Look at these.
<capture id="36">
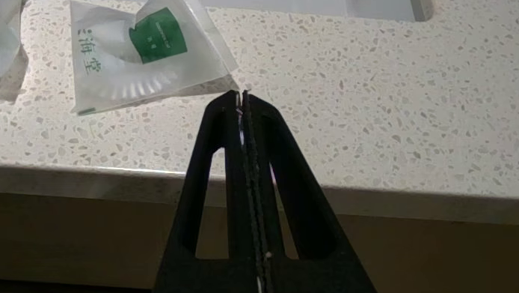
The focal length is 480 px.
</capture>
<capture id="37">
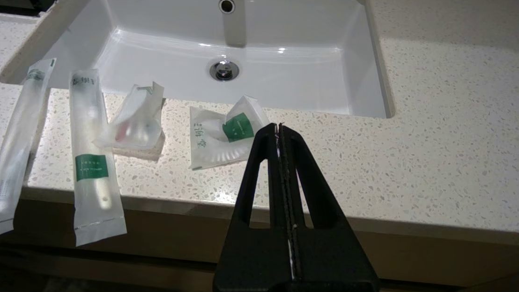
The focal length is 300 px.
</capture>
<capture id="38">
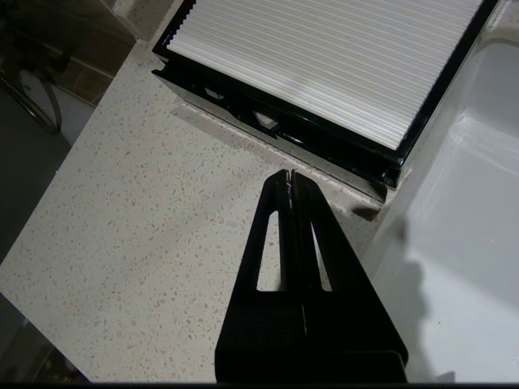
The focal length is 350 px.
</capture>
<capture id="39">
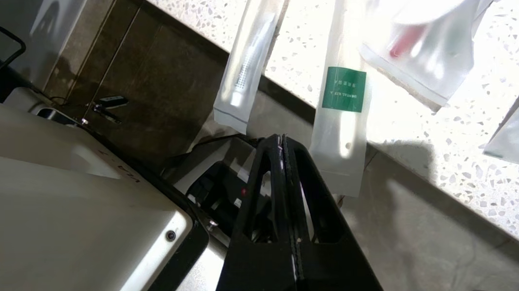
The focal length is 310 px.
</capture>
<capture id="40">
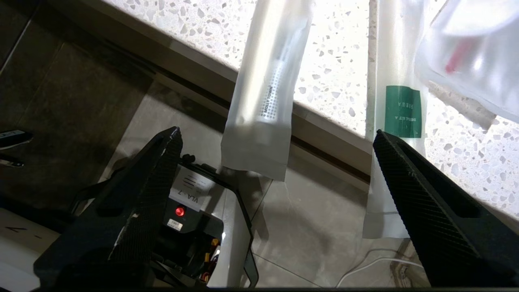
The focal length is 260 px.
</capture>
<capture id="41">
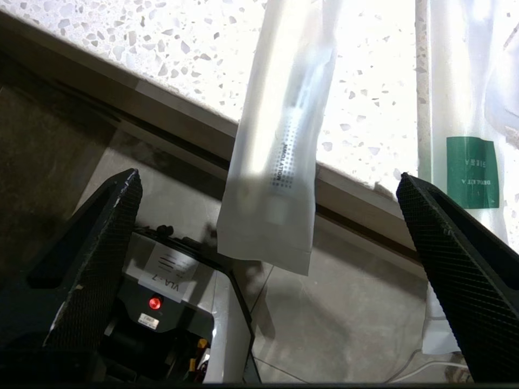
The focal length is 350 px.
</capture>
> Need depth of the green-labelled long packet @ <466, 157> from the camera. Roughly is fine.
It's roughly 14 cm from the lens.
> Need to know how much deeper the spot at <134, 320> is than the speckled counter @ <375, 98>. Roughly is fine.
I'd say 59 cm.
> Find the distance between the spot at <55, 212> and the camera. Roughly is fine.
88 cm, roughly.
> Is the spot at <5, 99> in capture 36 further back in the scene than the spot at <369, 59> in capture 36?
no
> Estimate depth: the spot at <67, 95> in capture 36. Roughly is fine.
The camera is 27 cm from the spot at <67, 95> in capture 36.
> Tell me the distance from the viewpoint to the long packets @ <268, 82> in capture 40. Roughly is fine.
The camera is 15 cm from the long packets @ <268, 82> in capture 40.
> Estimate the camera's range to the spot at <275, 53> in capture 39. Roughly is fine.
It's about 25 cm away.
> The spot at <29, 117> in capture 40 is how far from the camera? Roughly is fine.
That's 56 cm.
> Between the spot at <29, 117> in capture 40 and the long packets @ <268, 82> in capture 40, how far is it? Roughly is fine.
Straight line: 65 cm.
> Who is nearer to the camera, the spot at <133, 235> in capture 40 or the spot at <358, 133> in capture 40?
The spot at <133, 235> in capture 40.
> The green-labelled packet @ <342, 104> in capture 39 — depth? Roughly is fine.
22 cm from the camera.
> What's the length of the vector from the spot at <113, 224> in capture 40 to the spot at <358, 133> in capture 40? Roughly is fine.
Roughly 14 cm in a straight line.
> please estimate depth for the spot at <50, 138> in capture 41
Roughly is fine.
About 72 cm from the camera.
